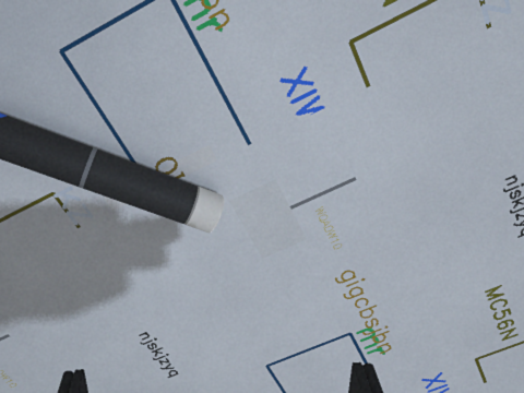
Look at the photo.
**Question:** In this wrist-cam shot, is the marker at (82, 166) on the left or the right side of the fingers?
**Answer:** left

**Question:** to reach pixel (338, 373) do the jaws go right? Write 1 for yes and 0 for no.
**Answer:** 1

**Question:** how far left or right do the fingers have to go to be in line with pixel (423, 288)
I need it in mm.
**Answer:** 111 millimeters to the right

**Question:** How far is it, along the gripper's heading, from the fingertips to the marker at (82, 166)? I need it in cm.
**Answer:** 10.5 centimeters

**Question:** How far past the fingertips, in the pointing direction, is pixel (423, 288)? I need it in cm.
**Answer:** 12.4 centimeters

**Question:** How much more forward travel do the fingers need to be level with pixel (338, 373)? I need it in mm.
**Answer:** 124 millimeters

